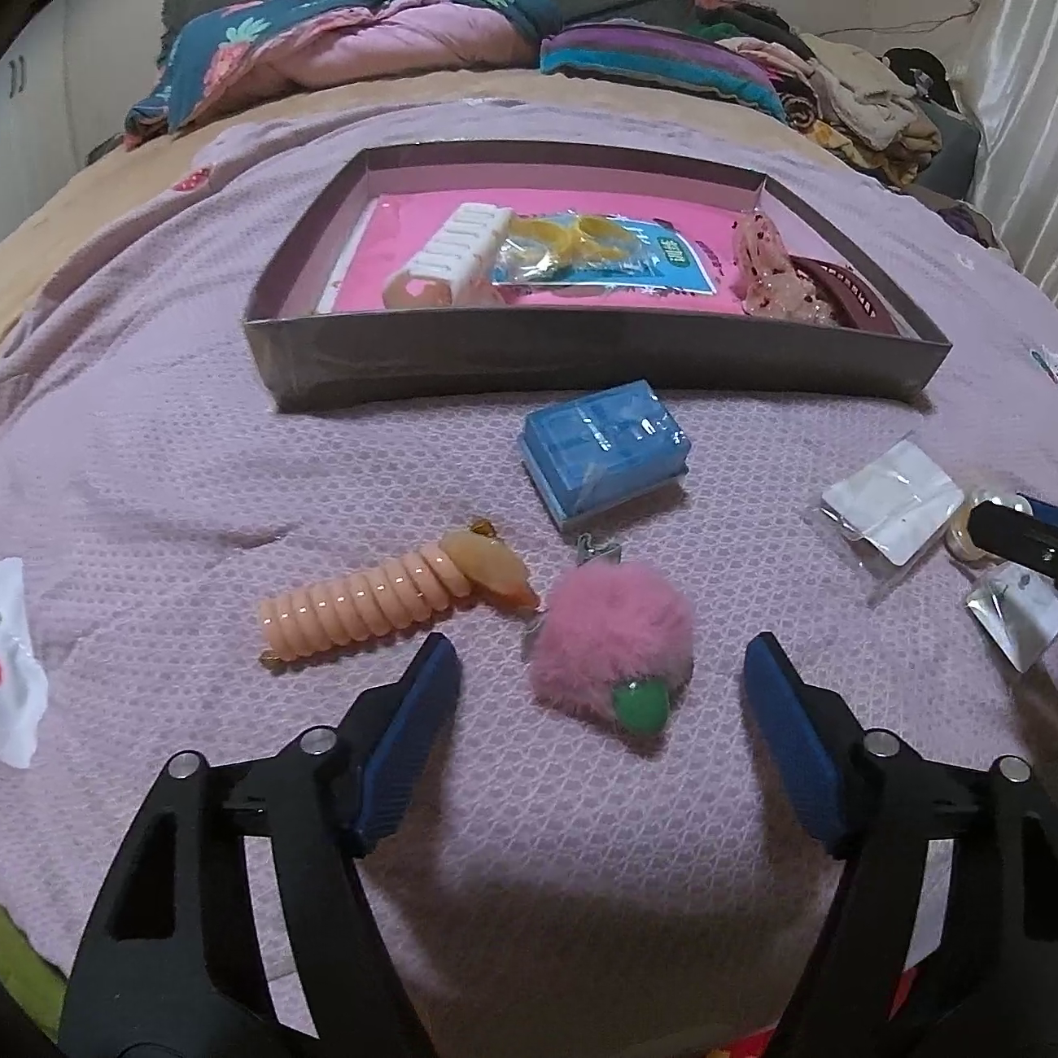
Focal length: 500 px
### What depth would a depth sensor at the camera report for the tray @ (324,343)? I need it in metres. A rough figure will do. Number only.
0.14

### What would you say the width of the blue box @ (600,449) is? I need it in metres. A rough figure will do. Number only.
0.05

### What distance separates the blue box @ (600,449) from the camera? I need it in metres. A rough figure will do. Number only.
0.14

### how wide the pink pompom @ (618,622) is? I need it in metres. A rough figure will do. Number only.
0.03

